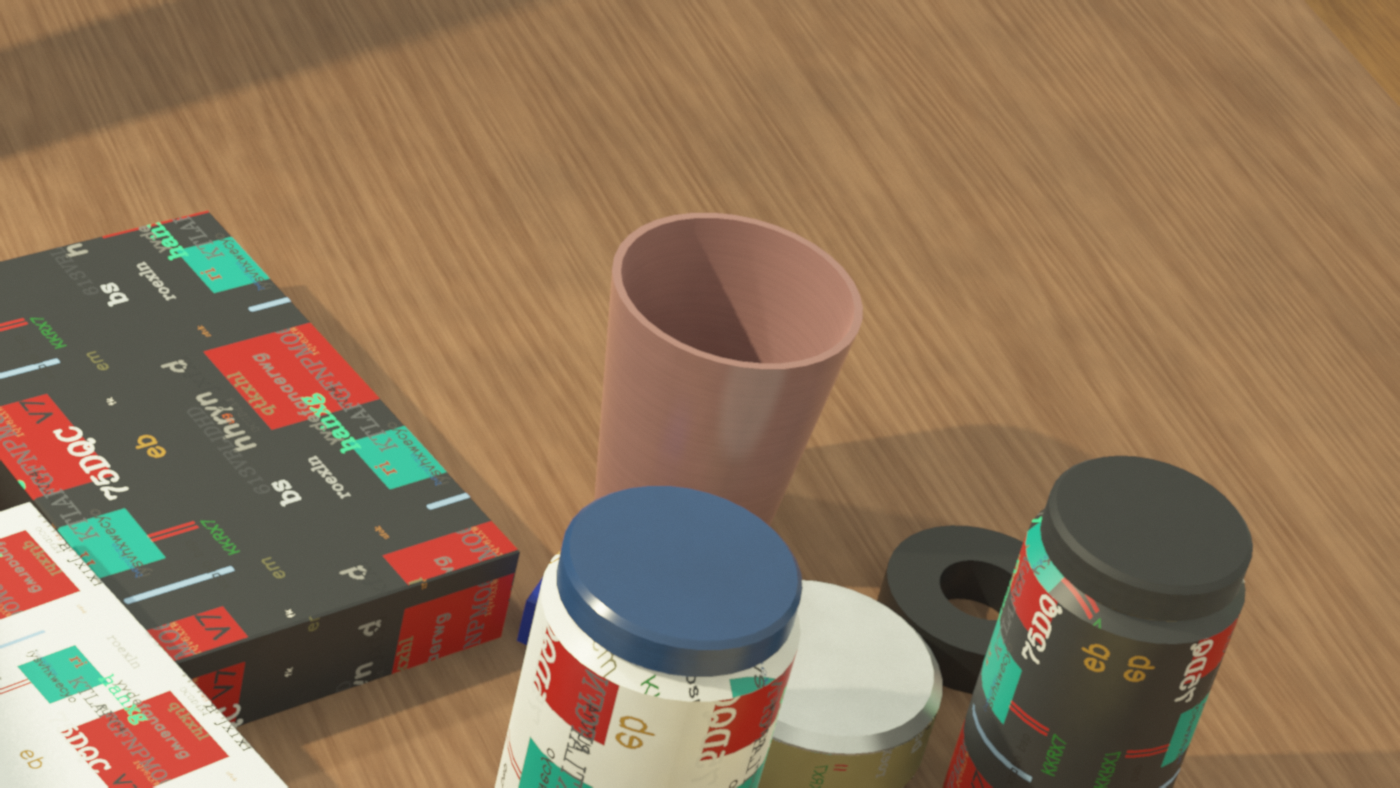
camera-to-jar @ 656,648 distance - 1.09 m
camera-to-cup @ 706,397 distance - 1.25 m
camera-to-box @ 233,472 distance - 1.25 m
camera-to-point 512,630 distance - 1.27 m
camera-to-point 934,600 distance - 1.30 m
camera-to-point 719,628 distance - 1.10 m
point 99,682 observed depth - 1.12 m
camera distance difference point 1145,357 vs point 201,641 - 0.30 m
